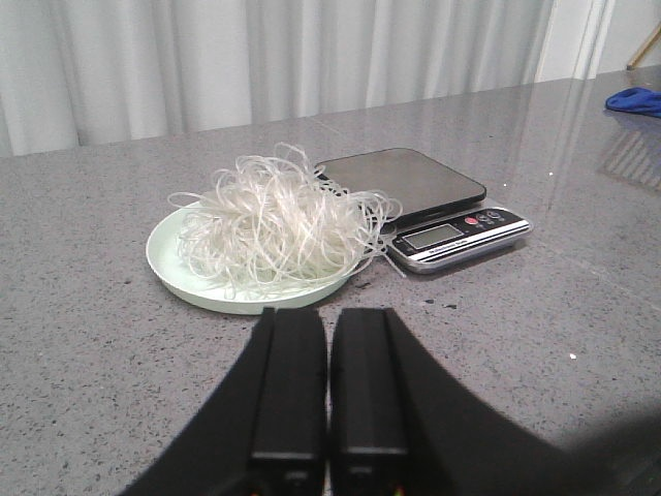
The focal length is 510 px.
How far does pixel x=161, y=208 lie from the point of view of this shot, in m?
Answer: 0.528 m
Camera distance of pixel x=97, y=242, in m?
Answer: 0.464 m
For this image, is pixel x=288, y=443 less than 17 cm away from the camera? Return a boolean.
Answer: True
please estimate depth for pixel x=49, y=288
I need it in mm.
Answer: 402 mm
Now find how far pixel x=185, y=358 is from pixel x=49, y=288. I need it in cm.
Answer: 14.5 cm
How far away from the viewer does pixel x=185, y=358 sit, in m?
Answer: 0.338 m
